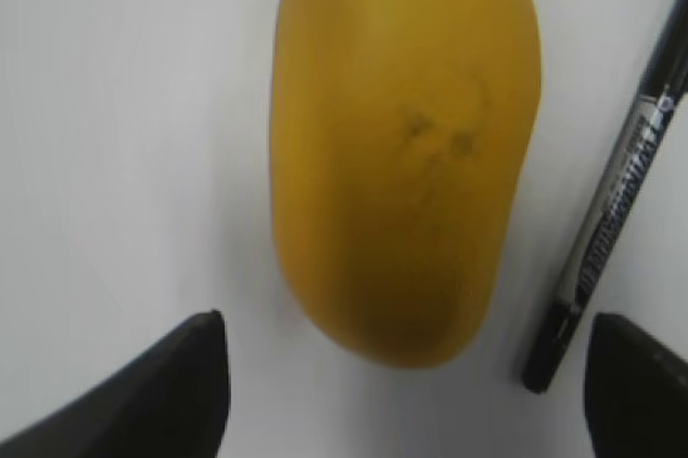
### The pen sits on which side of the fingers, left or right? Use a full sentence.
With respect to the fingers, the pen is located on the right.

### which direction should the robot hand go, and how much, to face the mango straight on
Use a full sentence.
Relative to where the gripper currently aims, the mango lies 0.1 centimetres to the right and 4.9 centimetres up.

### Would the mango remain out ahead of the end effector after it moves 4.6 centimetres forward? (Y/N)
N

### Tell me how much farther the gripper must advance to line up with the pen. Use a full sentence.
The along-axis distance from the fingertips to the pen works out to 7.4 centimetres.

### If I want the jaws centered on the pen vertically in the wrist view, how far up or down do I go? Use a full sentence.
The up/down offset of the pen from the tool axis, in the gripper frame, is 4.9 centimetres up.

